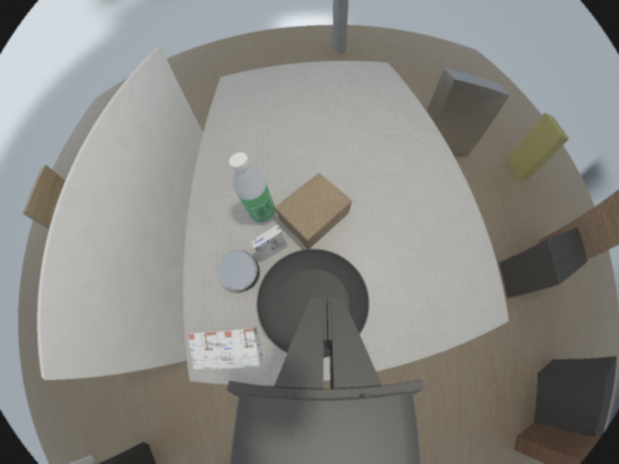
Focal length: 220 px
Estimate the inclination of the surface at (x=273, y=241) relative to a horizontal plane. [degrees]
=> 89
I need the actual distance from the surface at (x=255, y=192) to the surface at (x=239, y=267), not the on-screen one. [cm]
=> 15.7
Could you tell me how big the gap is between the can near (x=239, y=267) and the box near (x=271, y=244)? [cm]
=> 1.5
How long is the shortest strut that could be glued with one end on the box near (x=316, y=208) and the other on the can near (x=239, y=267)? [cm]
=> 9.8
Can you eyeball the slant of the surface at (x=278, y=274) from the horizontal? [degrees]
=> 27
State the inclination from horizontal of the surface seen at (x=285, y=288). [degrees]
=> 2
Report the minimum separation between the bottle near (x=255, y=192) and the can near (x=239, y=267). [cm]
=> 7.3
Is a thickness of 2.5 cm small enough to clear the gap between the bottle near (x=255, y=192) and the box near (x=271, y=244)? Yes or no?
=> Yes.
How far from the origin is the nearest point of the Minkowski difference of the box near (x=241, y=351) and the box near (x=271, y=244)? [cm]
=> 14.2
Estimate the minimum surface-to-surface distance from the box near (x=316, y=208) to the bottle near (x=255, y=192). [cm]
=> 1.1
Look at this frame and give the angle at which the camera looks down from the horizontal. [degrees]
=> 68
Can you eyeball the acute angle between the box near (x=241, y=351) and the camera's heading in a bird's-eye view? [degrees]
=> 84
